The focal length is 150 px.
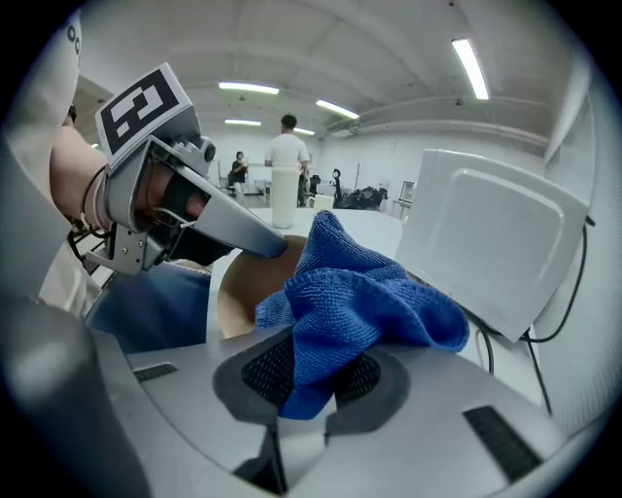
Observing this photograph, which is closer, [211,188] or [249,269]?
[211,188]

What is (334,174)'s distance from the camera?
2579 mm

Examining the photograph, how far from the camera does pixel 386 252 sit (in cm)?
37.8

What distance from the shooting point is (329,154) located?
5.066m

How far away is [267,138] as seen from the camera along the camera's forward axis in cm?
434.0

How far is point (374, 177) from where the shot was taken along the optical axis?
3.874 m

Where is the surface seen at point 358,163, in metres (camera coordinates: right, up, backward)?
(1.382, 2.802, -4.255)

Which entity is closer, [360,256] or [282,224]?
[360,256]

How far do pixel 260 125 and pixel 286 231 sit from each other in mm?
5893

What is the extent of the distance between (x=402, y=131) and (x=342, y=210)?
161.55 inches

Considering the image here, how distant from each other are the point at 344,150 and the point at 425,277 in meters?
5.729

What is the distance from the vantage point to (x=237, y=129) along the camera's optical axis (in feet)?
12.597

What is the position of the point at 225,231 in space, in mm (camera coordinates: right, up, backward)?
(-62, 14, -93)

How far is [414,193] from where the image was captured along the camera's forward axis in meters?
0.240

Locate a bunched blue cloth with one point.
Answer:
[362,297]

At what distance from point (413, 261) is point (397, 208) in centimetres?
375.9

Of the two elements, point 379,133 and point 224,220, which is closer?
point 224,220

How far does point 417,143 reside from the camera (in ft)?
8.765
